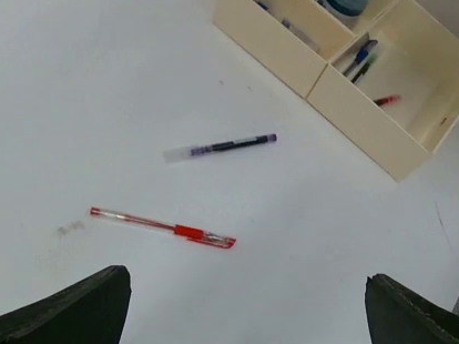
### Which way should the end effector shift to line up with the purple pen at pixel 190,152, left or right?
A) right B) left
B

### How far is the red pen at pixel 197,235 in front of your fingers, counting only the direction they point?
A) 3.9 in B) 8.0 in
B

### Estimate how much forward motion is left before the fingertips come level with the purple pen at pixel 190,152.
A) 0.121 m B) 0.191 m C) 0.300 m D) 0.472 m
C

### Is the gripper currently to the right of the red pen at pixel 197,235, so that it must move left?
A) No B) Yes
B

